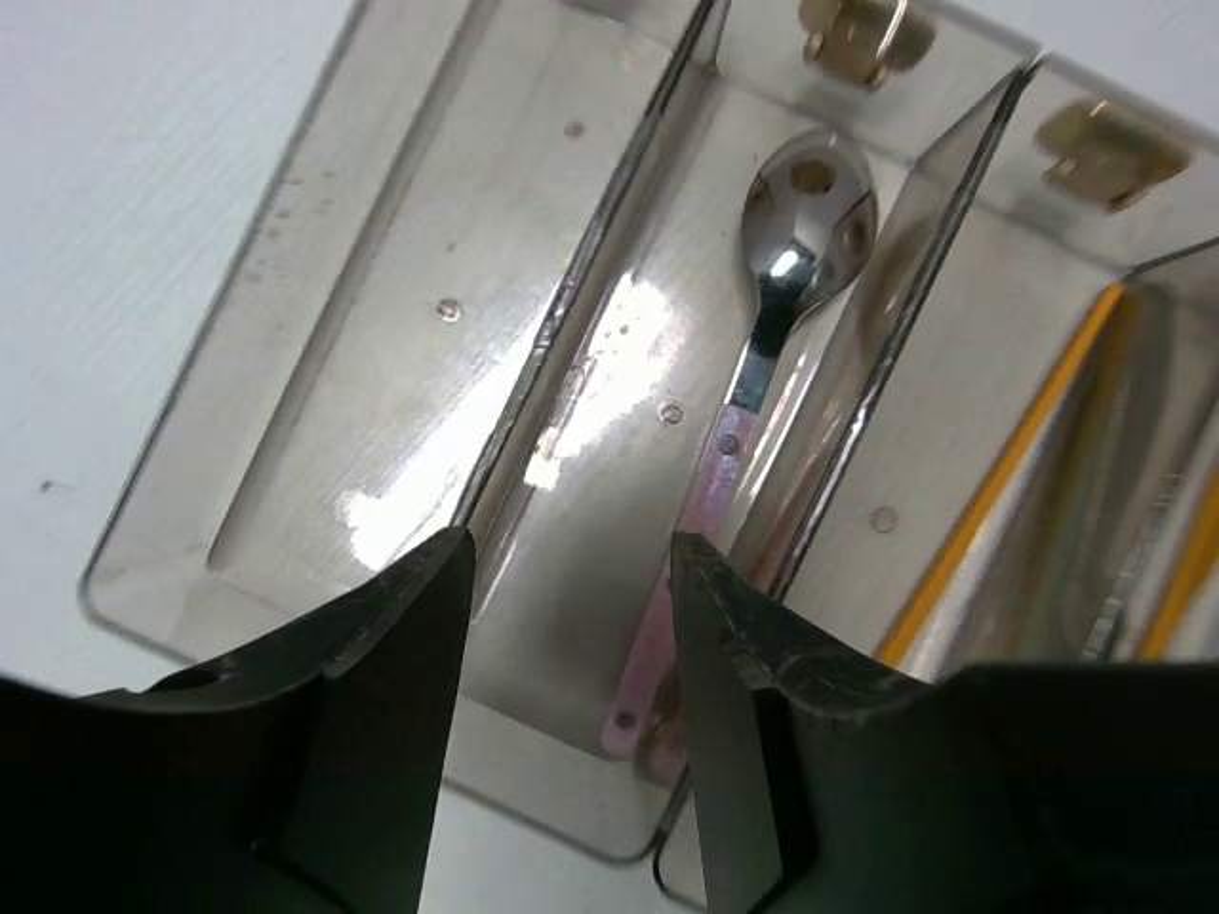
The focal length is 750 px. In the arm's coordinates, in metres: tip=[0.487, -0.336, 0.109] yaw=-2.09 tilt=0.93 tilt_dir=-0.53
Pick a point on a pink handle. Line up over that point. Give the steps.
Pink handle: at (709, 499)
Going straight down, the gripper lands at: (578, 529)
Error right in the image ≈ 0.043 m
Error up in the image ≈ 0.010 m
Image right, in the arm's axes = (cos(yaw), sin(yaw)) = (cos(-2.09), sin(-2.09)) = (-0.496, -0.868)
Image up, in the arm's axes = (-sin(yaw), cos(yaw)) = (0.868, -0.496)
Move = error right * image right + error up * image up = 0.043 * (-0.496, -0.868) + 0.010 * (0.868, -0.496) = (-0.013, -0.042) m
Goal = tip + move = (0.487, -0.336) + (-0.013, -0.042) = (0.474, -0.378) m
Distance to move = sqrt((-0.013)^2 + (-0.042)^2) = 0.044 m
Lined up before moving (within 0.02 m)? 0.044 >= 0.02, so no
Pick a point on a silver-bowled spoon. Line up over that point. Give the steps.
Silver-bowled spoon: at (810, 204)
Going straight down, the gripper lands at: (578, 529)
Error right in the image ≈ 0.073 m
Error up in the image ≈ 0.100 m
Image right, in the arm's axes = (cos(yaw), sin(yaw)) = (cos(-2.09), sin(-2.09)) = (-0.496, -0.868)
Image up, in the arm's axes = (-sin(yaw), cos(yaw)) = (0.868, -0.496)
Move = error right * image right + error up * image up = 0.073 * (-0.496, -0.868) + 0.100 * (0.868, -0.496) = (0.051, -0.113) m
Goal = tip + move = (0.487, -0.336) + (0.051, -0.113) = (0.538, -0.449) m
Distance to move = sqrt(0.051^2 + (-0.113)^2) = 0.124 m
Lined up before moving (within 0.02 m)? 0.124 >= 0.02, so no
